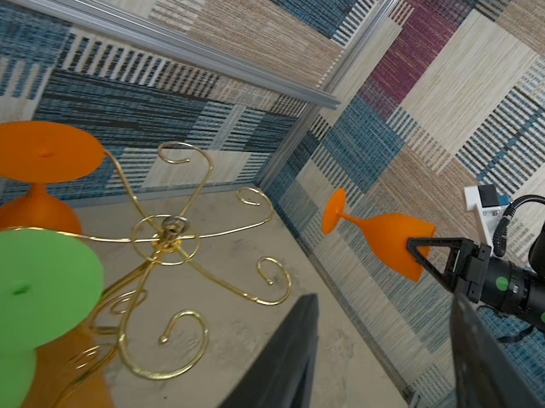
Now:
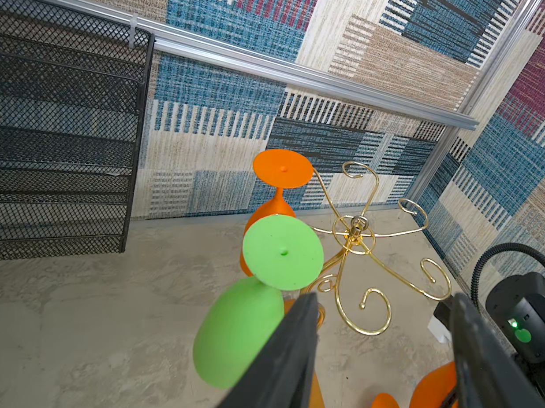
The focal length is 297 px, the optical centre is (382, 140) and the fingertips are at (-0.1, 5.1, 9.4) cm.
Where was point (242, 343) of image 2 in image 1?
out of view
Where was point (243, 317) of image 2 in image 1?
out of view
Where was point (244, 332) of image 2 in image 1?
out of view
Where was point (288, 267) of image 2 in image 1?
[29, 310]
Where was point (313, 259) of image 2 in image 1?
[81, 292]
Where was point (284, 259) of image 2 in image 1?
[21, 298]
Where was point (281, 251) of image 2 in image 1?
[16, 288]
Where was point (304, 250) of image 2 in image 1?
[63, 280]
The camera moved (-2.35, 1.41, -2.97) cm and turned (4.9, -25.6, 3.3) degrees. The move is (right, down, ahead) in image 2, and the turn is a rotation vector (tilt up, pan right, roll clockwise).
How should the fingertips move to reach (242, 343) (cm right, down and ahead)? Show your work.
Match in image 1: out of view, so can't triangulate
Estimated depth ≈ 28.6 cm
Right of the camera ≈ -13.4 cm
Down from the camera ≈ 18.4 cm
Offset = (right, down, depth) − fingertips = (-13.4, 18.4, 28.6) − (-0.1, 5.1, 9.4) = (-13.3, 13.3, 19.2) cm
Between the fingers? no
